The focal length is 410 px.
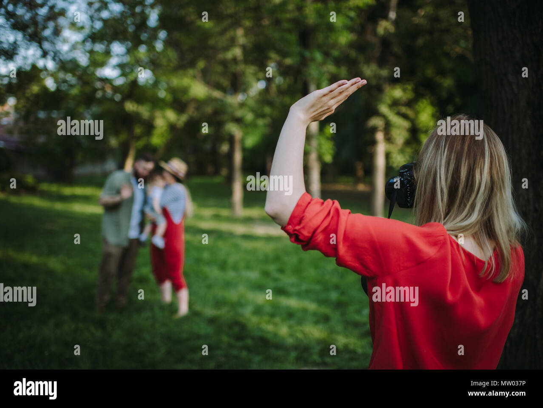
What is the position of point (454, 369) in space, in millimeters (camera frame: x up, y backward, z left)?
(-641, -1588, -711)

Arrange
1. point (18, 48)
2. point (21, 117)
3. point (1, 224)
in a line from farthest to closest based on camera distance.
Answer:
1. point (1, 224)
2. point (21, 117)
3. point (18, 48)

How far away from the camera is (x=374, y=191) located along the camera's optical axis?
14885 millimetres

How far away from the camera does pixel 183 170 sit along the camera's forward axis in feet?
19.9

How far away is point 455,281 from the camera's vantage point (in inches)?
54.3

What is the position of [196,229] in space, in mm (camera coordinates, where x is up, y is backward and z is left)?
(-859, -13676, 2533)

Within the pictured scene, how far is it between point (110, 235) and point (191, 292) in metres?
1.83

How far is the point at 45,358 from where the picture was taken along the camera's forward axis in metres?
4.42

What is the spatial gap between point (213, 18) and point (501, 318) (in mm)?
12037

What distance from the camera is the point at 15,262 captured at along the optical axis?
857 cm

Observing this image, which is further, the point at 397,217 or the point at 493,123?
the point at 397,217

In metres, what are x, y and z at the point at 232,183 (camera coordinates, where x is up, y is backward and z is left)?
(0.85, -17.35, 1.67)

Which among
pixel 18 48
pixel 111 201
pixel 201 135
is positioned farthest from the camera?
pixel 201 135

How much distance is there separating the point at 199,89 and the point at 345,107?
6140mm

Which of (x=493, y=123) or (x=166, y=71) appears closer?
(x=493, y=123)

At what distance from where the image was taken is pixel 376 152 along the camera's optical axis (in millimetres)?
14236

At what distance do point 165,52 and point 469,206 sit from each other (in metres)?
11.0

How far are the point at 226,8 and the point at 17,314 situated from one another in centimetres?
966

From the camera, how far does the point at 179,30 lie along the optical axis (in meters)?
11.6

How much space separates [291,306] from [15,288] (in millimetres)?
4686

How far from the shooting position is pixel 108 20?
7334mm

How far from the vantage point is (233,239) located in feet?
39.0

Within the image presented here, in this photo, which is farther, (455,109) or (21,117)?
(455,109)
